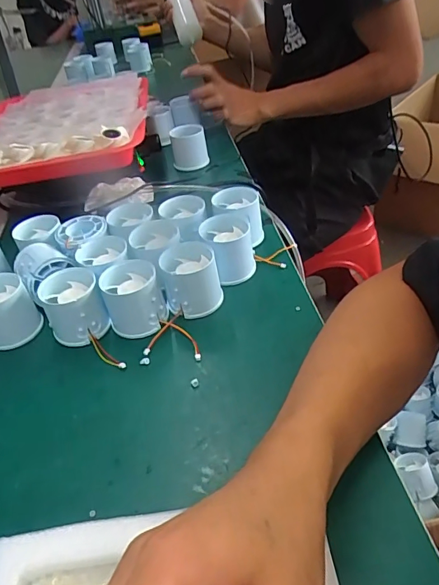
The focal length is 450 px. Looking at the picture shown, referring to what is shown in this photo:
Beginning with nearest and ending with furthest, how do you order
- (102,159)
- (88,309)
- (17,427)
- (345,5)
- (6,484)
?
(6,484)
(17,427)
(88,309)
(102,159)
(345,5)

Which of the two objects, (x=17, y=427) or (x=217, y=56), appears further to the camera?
(x=217, y=56)

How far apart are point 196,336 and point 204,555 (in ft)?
0.80

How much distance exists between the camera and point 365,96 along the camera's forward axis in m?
0.73

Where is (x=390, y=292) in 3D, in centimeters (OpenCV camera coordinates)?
(12.5, 0.0, 32.8)

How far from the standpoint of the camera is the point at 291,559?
0.17 meters

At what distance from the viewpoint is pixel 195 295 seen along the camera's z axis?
407 millimetres

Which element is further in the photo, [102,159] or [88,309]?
[102,159]

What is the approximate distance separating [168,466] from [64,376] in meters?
0.14

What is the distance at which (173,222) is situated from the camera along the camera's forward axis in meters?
0.46

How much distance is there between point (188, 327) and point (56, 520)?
0.18 meters

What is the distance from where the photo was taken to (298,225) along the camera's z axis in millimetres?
874

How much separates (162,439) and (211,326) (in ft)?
0.39

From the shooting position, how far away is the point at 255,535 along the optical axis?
17.3 cm

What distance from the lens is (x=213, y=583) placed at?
16.0 centimetres

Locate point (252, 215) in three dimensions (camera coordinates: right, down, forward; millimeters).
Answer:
(35, -81, 470)

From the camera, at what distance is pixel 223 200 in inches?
19.54

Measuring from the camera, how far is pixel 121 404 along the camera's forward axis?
35.7 cm

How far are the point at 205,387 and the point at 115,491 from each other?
0.10 meters

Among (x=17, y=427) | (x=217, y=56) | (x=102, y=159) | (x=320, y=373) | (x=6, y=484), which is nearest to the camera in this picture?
(x=320, y=373)

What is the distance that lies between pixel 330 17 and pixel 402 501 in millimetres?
683

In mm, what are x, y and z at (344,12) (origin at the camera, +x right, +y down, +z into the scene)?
(189, -426, 680)

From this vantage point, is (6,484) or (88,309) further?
(88,309)
